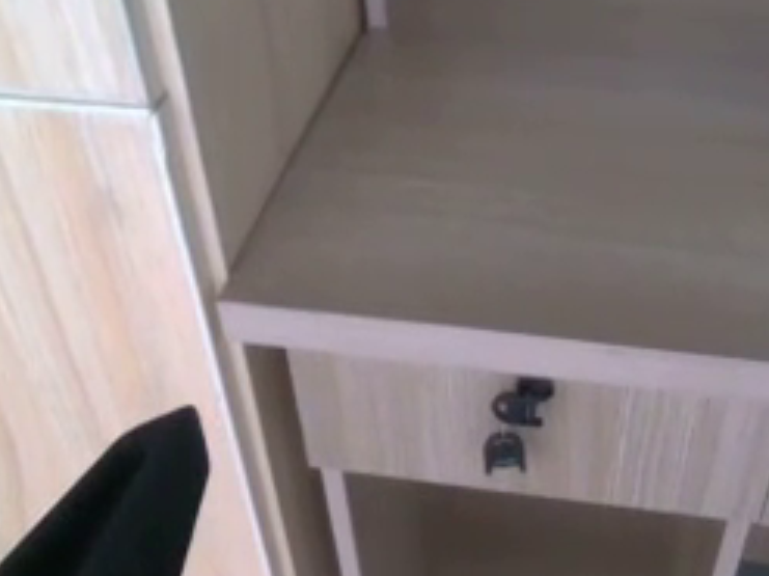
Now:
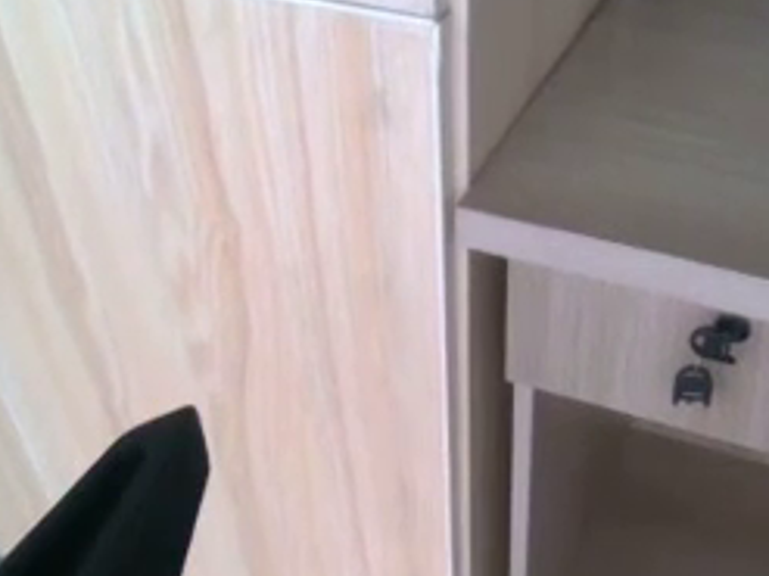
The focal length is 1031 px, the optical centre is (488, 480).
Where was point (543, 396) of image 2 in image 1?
[353, 478]
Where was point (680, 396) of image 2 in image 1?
[493, 464]
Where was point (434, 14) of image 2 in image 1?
[148, 102]
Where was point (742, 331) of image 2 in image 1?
[545, 391]
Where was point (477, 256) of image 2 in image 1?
[252, 349]
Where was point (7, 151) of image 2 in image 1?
out of view
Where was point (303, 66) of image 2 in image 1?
[12, 172]
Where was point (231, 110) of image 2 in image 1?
out of view
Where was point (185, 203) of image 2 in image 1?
out of view
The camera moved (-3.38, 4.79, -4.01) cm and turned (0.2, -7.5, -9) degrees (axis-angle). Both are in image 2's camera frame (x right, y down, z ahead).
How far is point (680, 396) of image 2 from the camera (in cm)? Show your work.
Same point in image 1: (493, 464)
Lens distortion: small
With the camera's turn undone = (493, 464) rotated by (-0.2, 7.5, 9) degrees = (630, 479)
Parallax in y = 479 − 396 = 83 px
Pixels from centre = 479 − 480 = -1 px
Depth = (focal length × move down − pixels from centre × move ahead) ÷ parallax = (1031 × 4.79 − (-1) × (-4.01)) ÷ 83 = (4938.49 − 4.01) ÷ 83 = 4934.48 ÷ 83 = 59.5 cm
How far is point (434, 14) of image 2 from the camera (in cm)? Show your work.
Same point in image 1: (148, 102)
Lens distortion: small
With the camera's turn undone = (148, 102) rotated by (-0.2, 7.5, 9) degrees = (352, 81)
Parallax in x = 352 − 434 = -82 px
Pixels from centre = 352 − 488 = -136 px
Depth = (focal length × move right − pixels from centre × move ahead) ÷ parallax = (1031 × (-3.38) − (-136) × (-4.01)) ÷ (-82) = (-3484.78 − 545.36) ÷ (-82) = -4030.14 ÷ (-82) = 49.1 cm
